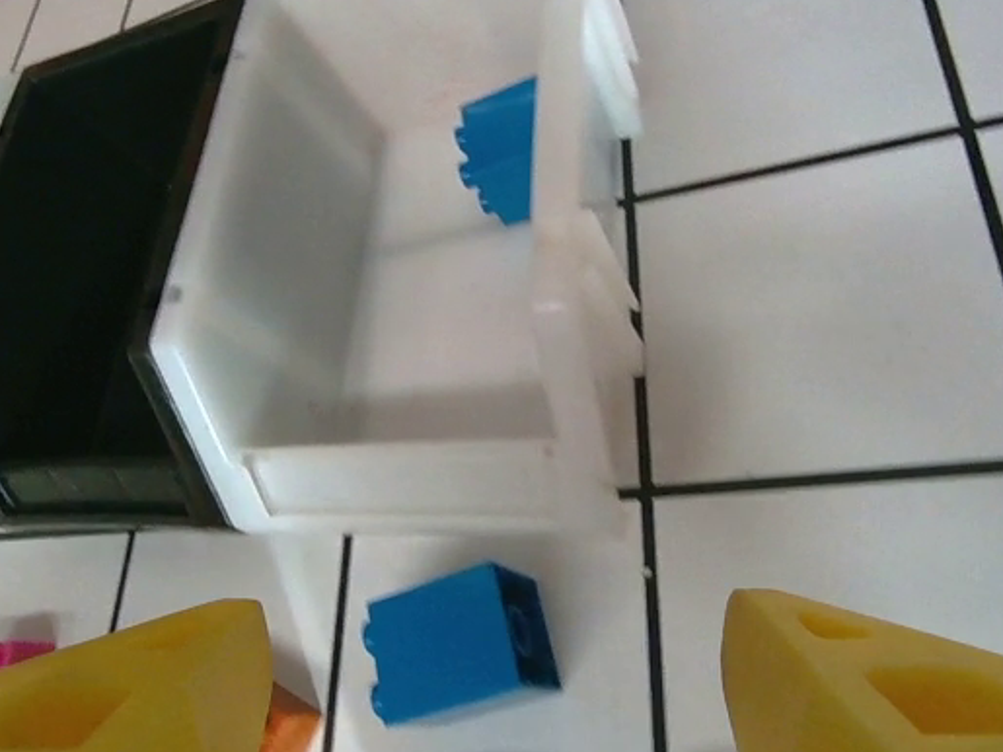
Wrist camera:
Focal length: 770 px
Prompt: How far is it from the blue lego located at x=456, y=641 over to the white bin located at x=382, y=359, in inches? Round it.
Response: 4

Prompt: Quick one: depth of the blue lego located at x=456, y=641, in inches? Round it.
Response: 8

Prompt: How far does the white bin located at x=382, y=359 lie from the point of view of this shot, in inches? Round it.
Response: 11

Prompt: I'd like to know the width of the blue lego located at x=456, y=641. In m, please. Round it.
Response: 0.03

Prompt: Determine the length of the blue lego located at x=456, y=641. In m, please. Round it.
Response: 0.05

